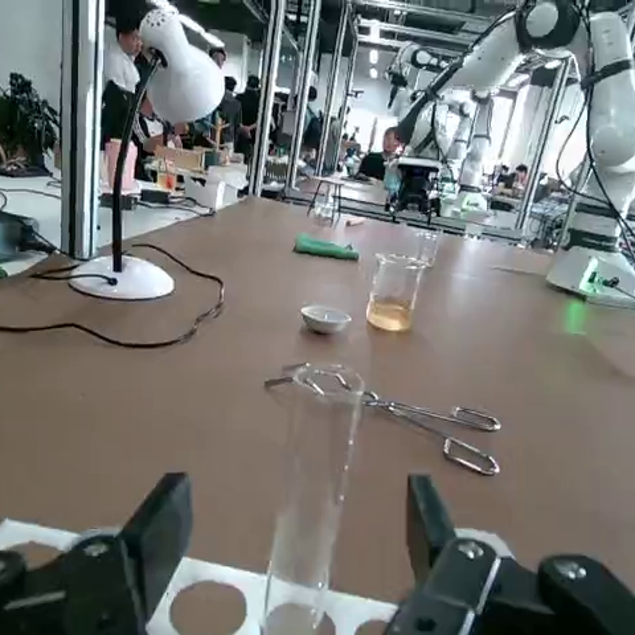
| lateral gap to the test tube at (311,517) | right 0.2 inches |
